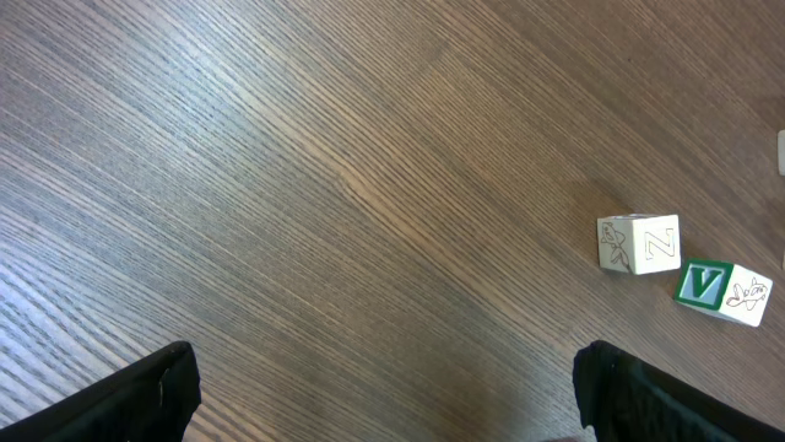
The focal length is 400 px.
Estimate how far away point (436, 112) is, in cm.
22.0
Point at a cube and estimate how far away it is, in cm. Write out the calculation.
Location: (720, 289)
Opposite edges: (716, 315), (732, 264)
Apparent size = sqrt((732 - 716)^2 + (315 - 264)^2) = 53 px
Physical size ≈ 3.1 cm
Depth = focal length * physical size / apparent size = 400 * 3.1 / 53 = 23.4 cm
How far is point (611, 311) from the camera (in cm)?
24.5
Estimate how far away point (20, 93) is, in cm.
18.1
